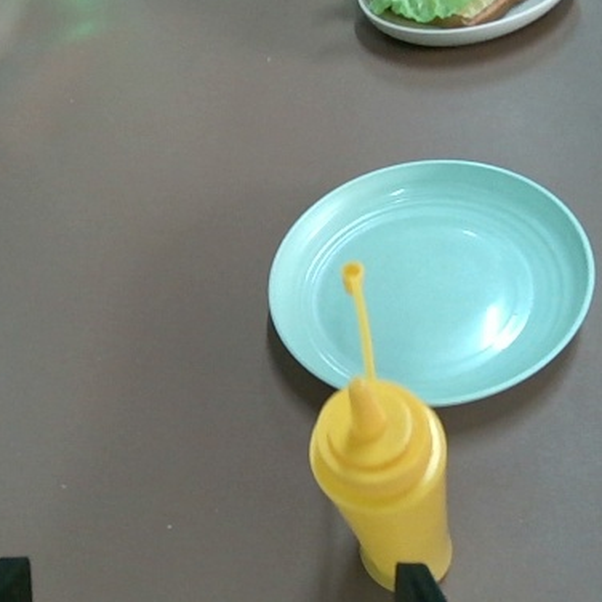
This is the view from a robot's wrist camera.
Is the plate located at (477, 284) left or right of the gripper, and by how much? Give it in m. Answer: Should be 0.153 m to the right.
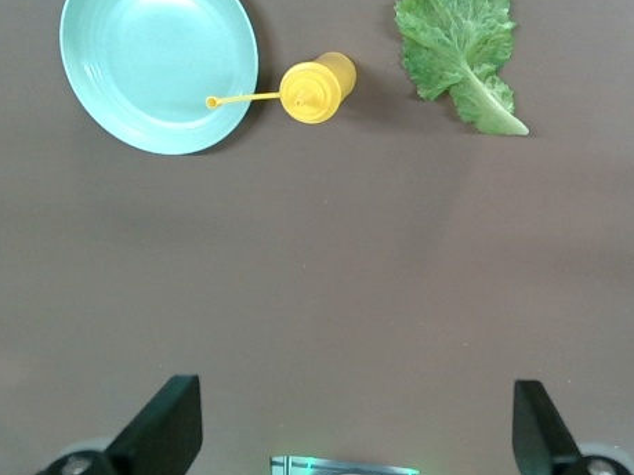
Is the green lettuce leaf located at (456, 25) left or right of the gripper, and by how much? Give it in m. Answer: Should be 0.071 m to the right.
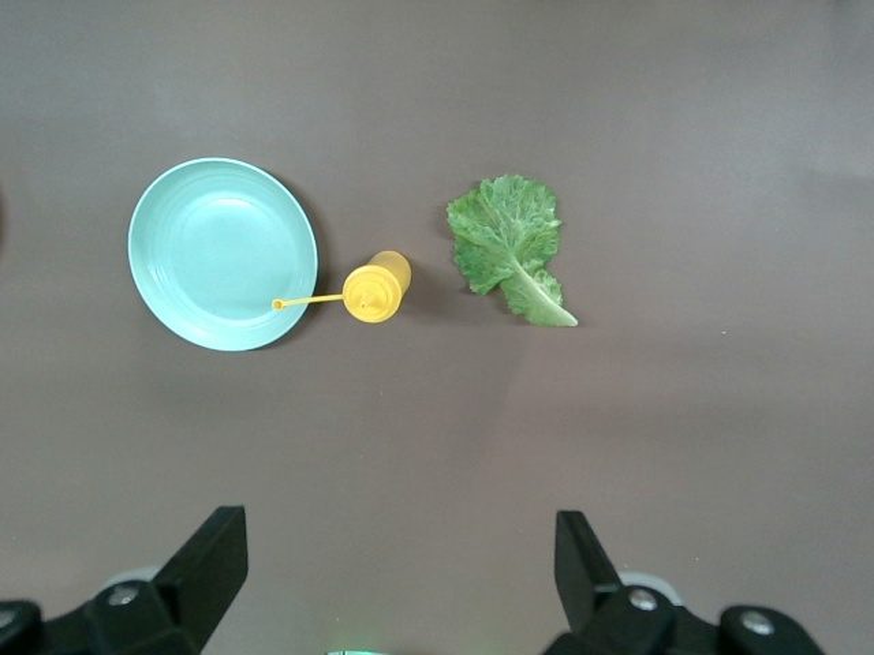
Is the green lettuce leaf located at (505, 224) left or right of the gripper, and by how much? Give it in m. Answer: Should be 0.081 m to the right.
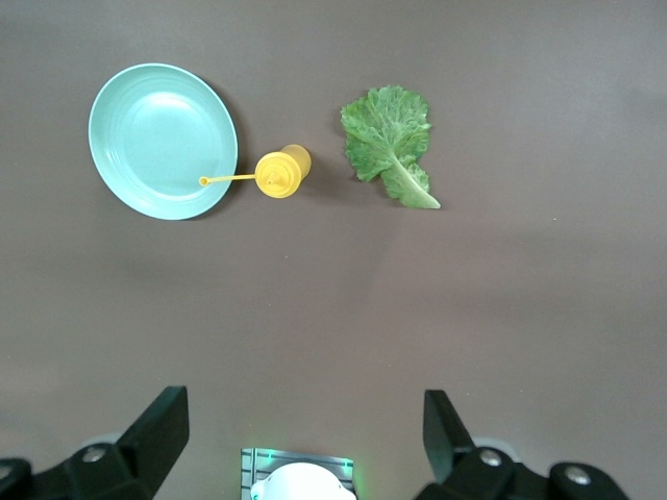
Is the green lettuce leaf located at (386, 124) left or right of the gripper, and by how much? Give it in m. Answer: Should be 0.078 m to the right.
